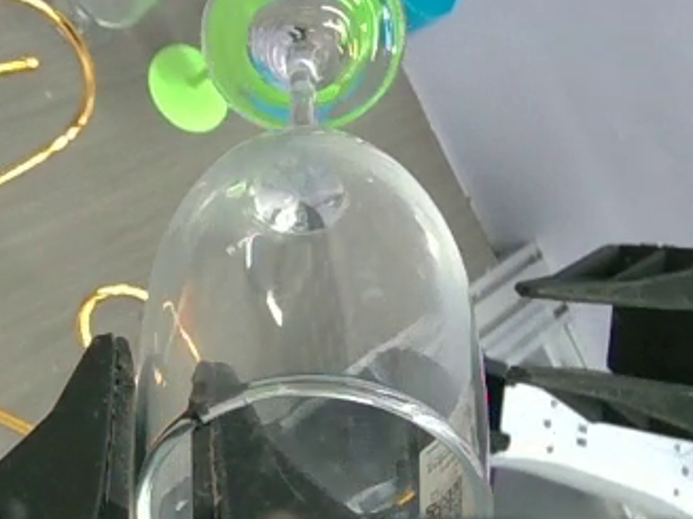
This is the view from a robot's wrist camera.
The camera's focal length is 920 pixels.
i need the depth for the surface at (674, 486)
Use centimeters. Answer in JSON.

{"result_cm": 70.3}

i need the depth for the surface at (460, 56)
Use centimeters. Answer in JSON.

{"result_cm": 92.4}

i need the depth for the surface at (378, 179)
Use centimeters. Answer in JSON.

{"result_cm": 15.1}

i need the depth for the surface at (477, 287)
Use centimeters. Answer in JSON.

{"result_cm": 89.6}

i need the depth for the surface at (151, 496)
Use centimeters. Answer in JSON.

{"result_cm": 11.2}

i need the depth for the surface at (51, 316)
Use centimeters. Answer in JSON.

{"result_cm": 61.5}

